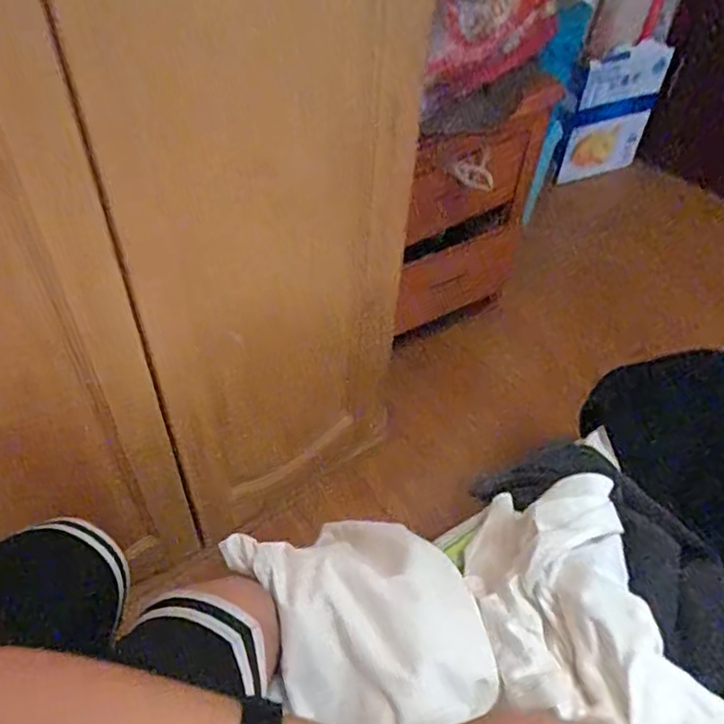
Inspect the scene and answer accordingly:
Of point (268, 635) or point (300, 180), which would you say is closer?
point (268, 635)

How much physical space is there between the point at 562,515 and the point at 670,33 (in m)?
1.443

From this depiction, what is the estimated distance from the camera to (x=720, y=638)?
510 millimetres

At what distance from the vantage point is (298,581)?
1.797ft

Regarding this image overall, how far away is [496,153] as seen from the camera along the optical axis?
1112mm

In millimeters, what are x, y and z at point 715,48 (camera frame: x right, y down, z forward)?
(757, -673, 1551)

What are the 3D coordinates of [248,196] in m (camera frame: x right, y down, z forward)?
(-0.128, -0.180, 0.710)

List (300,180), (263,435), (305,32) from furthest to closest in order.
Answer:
(263,435), (300,180), (305,32)

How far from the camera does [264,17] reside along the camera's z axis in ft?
1.877

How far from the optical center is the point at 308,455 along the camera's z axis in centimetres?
102.0

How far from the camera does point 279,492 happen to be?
104.3 cm

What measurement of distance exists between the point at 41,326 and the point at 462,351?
34.59 inches

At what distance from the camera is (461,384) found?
54.47 inches

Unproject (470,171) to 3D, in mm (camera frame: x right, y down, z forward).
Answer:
(169, -302, 1082)

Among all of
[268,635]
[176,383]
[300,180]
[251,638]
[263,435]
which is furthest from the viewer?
[263,435]

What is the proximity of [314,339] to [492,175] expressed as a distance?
0.461 m

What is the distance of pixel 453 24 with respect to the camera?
0.943 meters

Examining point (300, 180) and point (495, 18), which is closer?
point (300, 180)

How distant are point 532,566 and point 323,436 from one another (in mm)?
543

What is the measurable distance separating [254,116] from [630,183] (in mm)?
1350

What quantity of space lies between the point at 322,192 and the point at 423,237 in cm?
43.4

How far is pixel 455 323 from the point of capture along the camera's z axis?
4.335 feet

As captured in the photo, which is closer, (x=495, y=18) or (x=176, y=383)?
(x=176, y=383)
